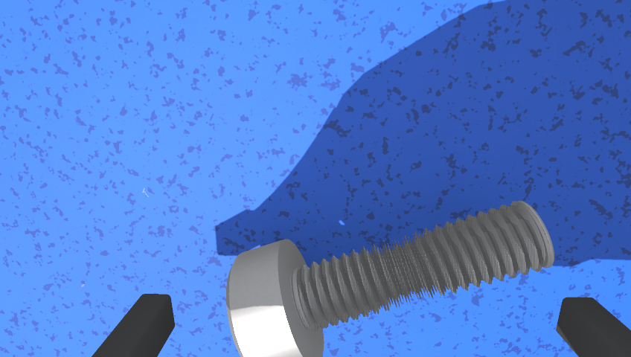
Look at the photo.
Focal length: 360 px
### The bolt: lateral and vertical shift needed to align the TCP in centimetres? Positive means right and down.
[-0.9, -0.4]

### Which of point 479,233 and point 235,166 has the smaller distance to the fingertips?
point 479,233

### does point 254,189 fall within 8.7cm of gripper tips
yes

